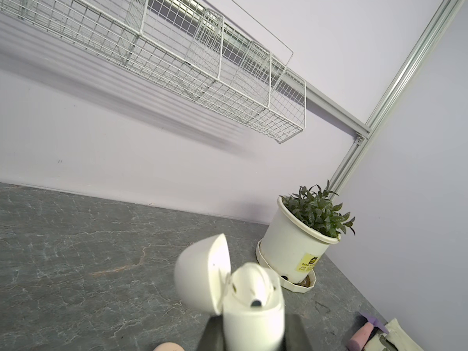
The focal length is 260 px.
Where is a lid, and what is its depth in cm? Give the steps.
Position in the image: (203, 263)
Opposite edges: (176, 264), (228, 276)
Size in the image = √((228 − 176)² + (276 − 264)²) = 53 px
True size ≈ 1.9 cm
Depth = focal length × true size / size in the image = 260 × 1.9 / 53 = 9.3 cm
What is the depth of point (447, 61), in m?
0.77
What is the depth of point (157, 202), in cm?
65.0
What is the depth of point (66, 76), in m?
0.46
